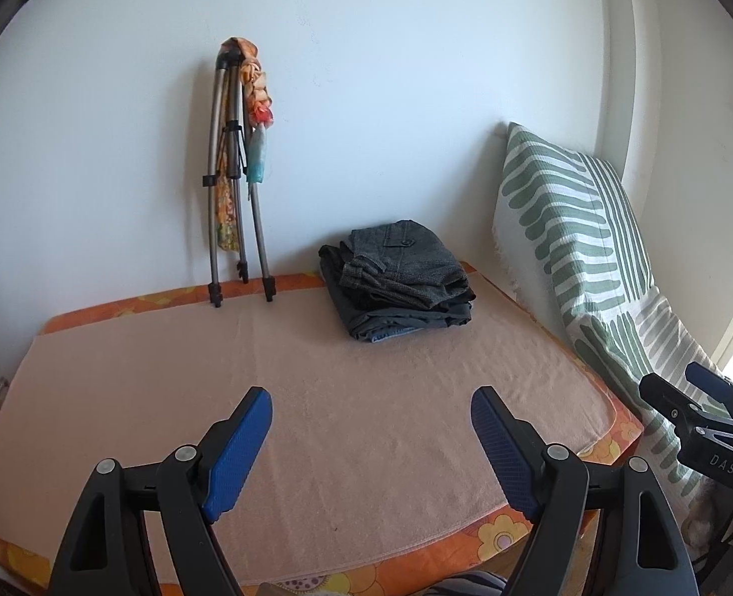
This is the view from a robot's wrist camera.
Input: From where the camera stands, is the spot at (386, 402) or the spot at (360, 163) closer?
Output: the spot at (386, 402)
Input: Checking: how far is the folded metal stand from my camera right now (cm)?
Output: about 51 cm
